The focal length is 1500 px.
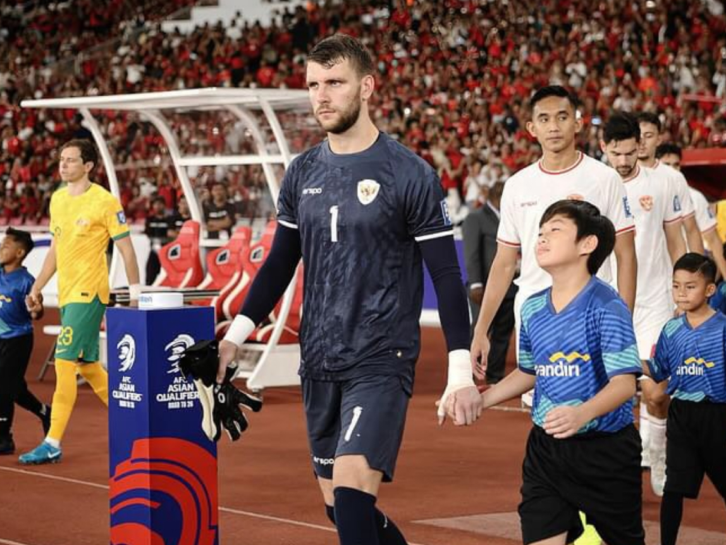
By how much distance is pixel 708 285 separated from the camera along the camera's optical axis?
24.8ft

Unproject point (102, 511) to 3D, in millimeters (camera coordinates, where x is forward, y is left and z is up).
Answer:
(8691, 1510, -1387)

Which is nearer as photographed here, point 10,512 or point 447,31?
point 10,512

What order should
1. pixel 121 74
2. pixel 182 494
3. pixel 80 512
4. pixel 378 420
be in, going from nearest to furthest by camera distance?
1. pixel 378 420
2. pixel 182 494
3. pixel 80 512
4. pixel 121 74

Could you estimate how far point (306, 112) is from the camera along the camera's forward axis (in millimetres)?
15150

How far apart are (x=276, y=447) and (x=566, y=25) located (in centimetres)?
1958

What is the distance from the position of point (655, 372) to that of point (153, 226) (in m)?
11.6

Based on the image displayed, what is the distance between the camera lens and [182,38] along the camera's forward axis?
3845cm

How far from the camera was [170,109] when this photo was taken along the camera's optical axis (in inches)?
644

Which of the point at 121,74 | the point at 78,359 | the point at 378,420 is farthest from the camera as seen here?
the point at 121,74

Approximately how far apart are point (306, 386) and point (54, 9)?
4096cm

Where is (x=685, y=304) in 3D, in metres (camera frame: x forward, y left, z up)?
(7.57, -1.63, -0.16)

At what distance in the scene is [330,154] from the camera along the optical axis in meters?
5.57

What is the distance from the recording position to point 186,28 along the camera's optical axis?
40.1 meters

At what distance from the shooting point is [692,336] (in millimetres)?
7500

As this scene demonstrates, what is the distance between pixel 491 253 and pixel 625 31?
12809 millimetres

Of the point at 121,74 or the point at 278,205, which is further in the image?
the point at 121,74

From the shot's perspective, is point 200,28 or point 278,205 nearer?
point 278,205

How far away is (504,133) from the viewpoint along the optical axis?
25666 millimetres

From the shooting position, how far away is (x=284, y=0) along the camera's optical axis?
3841 cm

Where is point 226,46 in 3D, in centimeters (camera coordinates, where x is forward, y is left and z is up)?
(3645, 333, 549)

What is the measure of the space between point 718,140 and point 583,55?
552cm

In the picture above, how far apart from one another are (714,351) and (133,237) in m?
17.8
